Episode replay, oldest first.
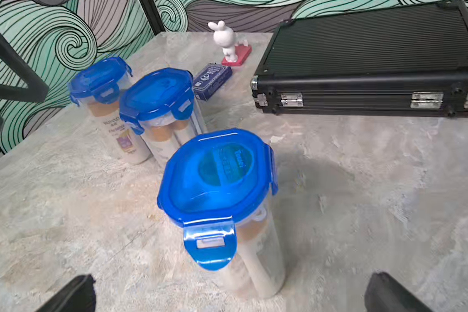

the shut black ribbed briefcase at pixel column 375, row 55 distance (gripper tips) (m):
0.392
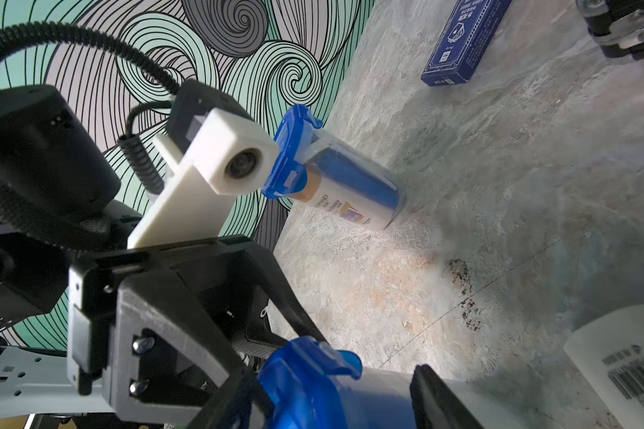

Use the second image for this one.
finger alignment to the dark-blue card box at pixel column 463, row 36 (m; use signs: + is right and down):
(+0.137, -0.134)
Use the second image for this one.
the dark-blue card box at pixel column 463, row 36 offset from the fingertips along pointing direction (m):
0.261
